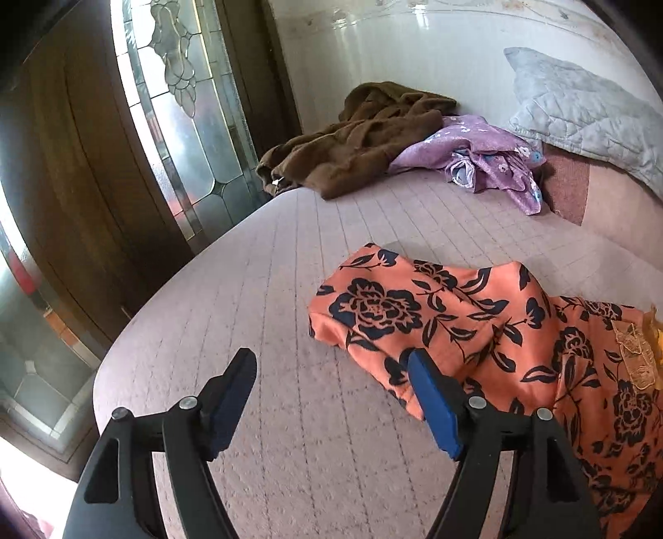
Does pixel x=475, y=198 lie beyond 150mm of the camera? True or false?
True
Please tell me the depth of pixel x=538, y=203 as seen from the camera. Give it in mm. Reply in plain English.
It's 308mm away.
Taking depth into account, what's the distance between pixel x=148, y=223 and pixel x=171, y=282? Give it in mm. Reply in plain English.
Around 349mm.
